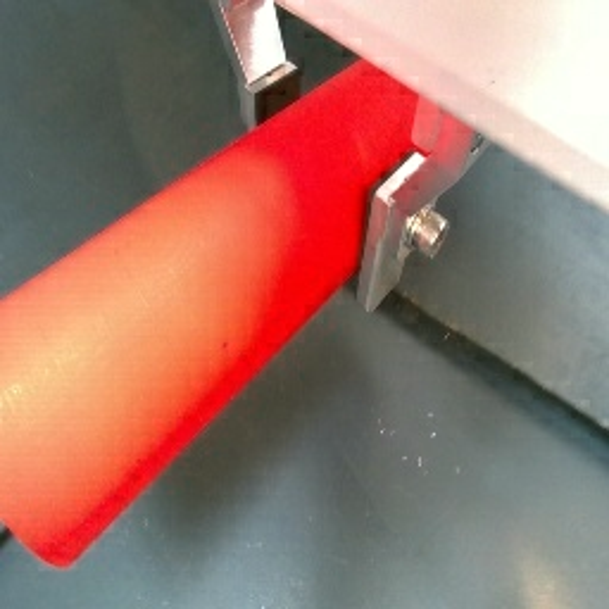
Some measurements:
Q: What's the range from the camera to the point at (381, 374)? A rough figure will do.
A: 8 inches, roughly.
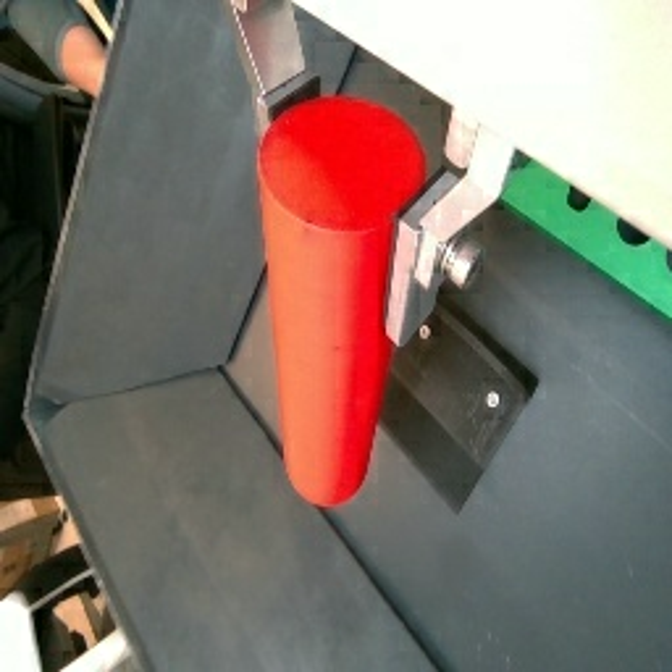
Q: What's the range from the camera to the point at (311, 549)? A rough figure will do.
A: 17 inches, roughly.
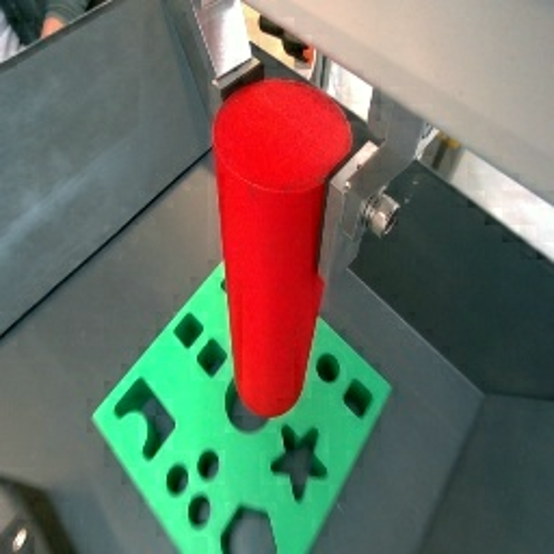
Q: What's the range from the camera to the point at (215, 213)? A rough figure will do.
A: 21 inches, roughly.
